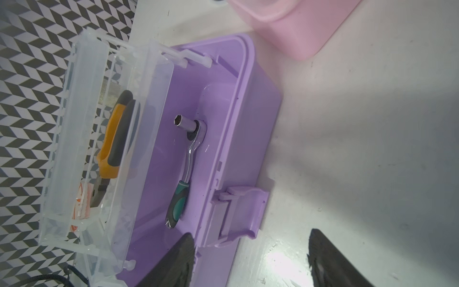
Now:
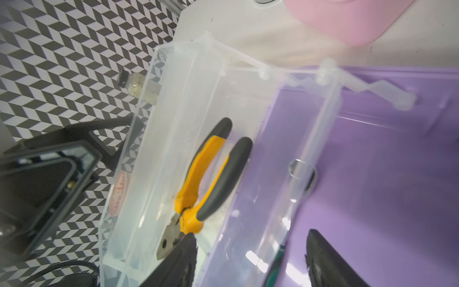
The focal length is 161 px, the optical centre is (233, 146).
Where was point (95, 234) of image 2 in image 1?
[62, 248]
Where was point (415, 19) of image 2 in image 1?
[348, 35]
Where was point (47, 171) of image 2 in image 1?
moved
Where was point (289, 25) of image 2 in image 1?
[240, 29]
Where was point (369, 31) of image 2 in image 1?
[305, 46]
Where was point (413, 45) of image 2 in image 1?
[345, 62]
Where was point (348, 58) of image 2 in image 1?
[290, 71]
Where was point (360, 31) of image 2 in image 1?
[296, 46]
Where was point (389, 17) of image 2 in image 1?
[323, 32]
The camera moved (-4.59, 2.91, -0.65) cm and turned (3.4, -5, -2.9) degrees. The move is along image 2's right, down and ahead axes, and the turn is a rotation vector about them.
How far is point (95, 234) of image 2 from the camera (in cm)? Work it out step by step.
Match in image 1: (62, 248)
Lens distortion: small, but non-square pixels can throw off triangulation
Depth by eye ≈ 56.5 cm
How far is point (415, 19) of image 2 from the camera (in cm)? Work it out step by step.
Match in image 1: (348, 35)
Lens distortion: small, but non-square pixels can throw off triangulation
Depth by eye ≈ 14.7 cm
